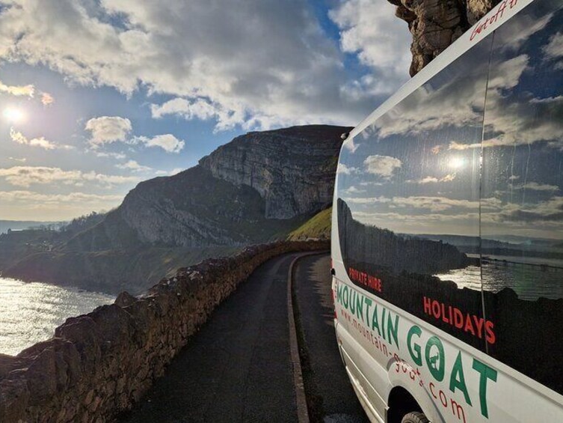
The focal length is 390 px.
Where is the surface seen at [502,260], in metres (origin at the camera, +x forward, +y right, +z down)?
(2.11, 1.18, 0.26)

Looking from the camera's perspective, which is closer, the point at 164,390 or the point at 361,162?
the point at 361,162

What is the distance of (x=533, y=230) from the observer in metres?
1.93

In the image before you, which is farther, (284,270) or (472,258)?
(284,270)

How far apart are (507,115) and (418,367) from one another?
75.0 inches

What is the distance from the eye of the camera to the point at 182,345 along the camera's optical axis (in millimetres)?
8298

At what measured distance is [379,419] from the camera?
3.87 m

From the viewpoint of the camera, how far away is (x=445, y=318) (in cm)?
259

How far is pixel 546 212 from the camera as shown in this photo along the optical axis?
6.08 ft

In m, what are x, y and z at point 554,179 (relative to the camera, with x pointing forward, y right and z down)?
(1.82, 1.25, -0.15)

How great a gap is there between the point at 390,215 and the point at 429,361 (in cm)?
124

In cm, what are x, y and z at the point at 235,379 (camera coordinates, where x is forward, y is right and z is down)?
(679, -79, 288)

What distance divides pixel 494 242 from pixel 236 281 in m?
14.8

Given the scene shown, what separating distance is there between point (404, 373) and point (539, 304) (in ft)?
5.36

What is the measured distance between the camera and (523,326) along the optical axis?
193 cm

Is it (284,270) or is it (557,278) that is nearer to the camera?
(557,278)

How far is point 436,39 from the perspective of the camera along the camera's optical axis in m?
26.7

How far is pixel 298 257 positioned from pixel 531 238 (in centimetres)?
3075

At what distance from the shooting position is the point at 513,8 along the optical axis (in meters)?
2.24

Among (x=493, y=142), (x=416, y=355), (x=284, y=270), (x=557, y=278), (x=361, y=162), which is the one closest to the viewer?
(x=557, y=278)

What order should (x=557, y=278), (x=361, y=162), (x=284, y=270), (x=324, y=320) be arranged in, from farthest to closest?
(x=284, y=270) → (x=324, y=320) → (x=361, y=162) → (x=557, y=278)

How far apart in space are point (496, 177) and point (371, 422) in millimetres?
3199

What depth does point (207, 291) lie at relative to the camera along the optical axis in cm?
1092
